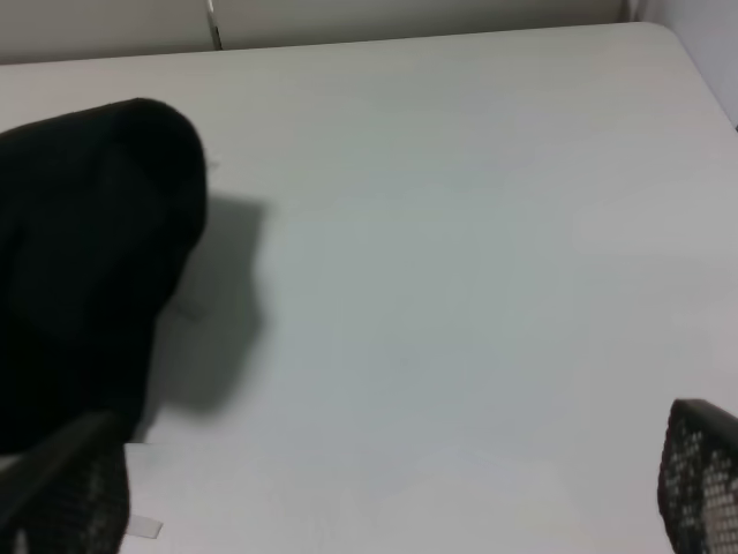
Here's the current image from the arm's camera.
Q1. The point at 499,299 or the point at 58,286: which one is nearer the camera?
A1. The point at 58,286.

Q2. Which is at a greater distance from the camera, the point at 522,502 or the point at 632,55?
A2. The point at 632,55.

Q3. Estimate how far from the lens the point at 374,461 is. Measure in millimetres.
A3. 399 mm.

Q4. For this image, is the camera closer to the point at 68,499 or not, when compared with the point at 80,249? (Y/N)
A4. Y.

